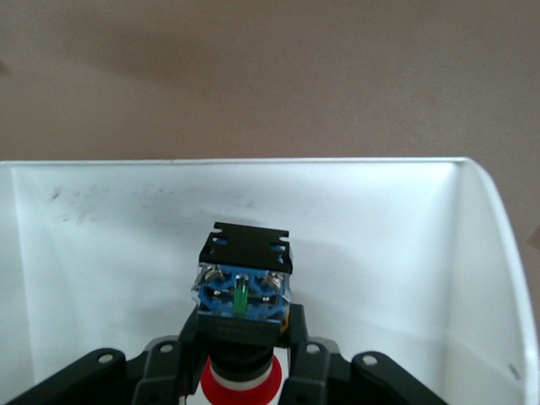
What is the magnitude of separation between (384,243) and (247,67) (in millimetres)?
216

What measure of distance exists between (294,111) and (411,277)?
191 mm

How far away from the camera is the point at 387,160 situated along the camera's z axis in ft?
0.990

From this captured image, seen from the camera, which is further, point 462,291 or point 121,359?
point 462,291

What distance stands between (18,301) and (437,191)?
0.245 meters

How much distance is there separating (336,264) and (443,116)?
0.671 ft

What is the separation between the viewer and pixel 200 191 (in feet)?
0.548

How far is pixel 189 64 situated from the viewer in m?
0.308

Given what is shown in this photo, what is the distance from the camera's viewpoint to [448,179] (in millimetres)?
179

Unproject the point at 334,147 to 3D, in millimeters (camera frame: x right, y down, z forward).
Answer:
(59, -53, 307)

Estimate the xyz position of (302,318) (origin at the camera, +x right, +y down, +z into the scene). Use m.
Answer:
(0.013, 0.050, 0.142)

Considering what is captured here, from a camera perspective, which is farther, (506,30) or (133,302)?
(506,30)

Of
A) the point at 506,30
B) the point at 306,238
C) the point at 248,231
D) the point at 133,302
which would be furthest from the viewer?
the point at 506,30

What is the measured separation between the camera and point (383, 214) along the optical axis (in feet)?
0.534

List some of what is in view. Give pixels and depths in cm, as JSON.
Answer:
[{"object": "red button", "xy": [242, 384], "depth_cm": 13.5}]

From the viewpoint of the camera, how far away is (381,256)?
6.71 inches

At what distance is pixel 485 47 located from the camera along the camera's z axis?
0.928 ft

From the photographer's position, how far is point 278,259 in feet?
0.445
